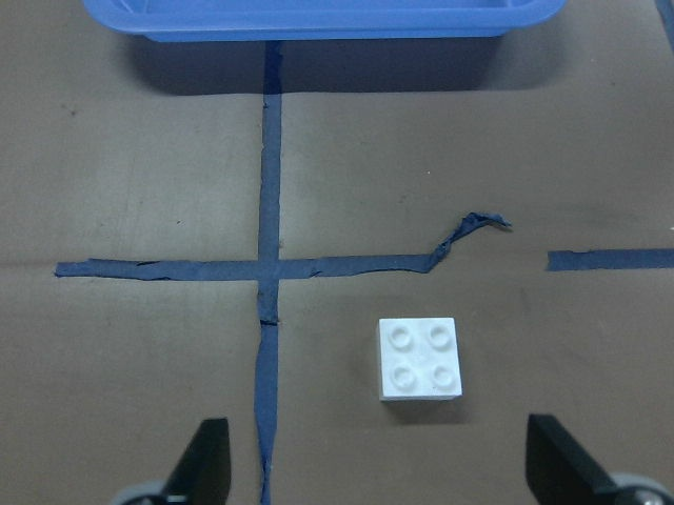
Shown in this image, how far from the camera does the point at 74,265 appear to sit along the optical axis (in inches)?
9.34

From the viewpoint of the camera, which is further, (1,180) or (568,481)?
(1,180)

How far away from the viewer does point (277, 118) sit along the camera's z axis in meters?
0.27

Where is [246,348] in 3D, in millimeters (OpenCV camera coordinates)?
(-42, 44, 222)

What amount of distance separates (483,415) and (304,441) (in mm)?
78

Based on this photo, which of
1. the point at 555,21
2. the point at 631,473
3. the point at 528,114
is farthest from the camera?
the point at 555,21

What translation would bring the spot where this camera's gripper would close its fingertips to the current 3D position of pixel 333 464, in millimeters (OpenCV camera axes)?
(-14, 31, 44)

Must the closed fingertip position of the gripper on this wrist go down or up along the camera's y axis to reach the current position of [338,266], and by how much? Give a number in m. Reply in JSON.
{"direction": "up", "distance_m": 0.051}

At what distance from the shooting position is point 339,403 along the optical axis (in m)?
0.21

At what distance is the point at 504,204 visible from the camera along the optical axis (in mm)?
249

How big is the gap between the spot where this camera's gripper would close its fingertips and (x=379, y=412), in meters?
0.05

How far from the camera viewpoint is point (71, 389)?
215 mm

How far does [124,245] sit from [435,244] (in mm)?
153

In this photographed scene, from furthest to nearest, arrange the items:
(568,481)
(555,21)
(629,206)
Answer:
1. (555,21)
2. (629,206)
3. (568,481)

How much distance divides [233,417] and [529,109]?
0.22 metres

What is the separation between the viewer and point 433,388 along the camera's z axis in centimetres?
19.7

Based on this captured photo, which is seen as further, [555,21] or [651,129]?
[555,21]

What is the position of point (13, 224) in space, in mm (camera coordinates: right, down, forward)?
(-164, -14, 246)

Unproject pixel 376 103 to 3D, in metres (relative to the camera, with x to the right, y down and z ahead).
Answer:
(0.021, -0.083, 0.271)

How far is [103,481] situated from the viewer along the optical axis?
0.20m

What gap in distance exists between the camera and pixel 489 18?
25.2cm

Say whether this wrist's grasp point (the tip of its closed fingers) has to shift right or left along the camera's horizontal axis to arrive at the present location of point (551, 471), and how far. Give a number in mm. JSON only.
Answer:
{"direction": "right", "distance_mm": 44}

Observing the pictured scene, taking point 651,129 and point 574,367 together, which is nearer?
point 574,367

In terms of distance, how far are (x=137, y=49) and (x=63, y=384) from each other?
7.50 inches

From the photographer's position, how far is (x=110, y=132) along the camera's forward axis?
26.5 cm

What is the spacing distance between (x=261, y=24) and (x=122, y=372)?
0.18 meters

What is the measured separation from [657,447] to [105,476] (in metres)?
0.23
